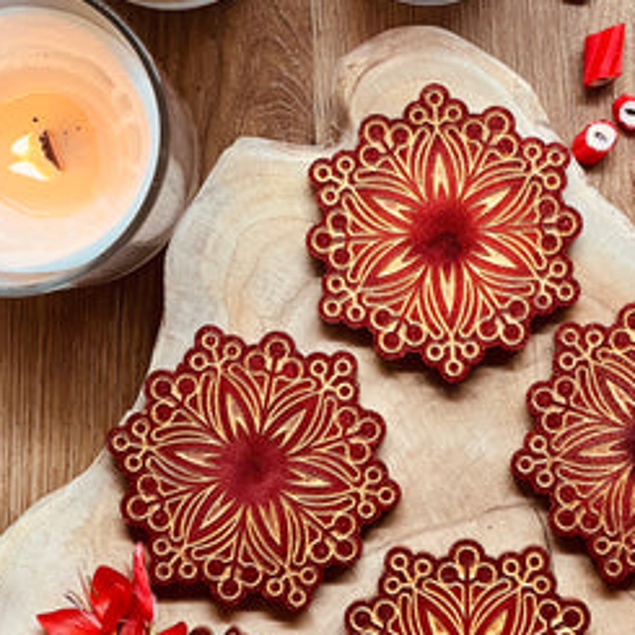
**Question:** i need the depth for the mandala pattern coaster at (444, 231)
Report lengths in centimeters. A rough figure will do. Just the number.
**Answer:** 69

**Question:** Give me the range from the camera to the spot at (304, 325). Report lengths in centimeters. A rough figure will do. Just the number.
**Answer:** 69

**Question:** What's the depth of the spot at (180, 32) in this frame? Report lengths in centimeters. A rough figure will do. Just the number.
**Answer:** 72

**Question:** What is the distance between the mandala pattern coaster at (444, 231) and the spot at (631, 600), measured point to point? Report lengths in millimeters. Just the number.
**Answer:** 138

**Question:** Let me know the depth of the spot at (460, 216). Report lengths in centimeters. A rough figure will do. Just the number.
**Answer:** 69

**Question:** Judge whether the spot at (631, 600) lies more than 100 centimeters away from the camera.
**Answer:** No.

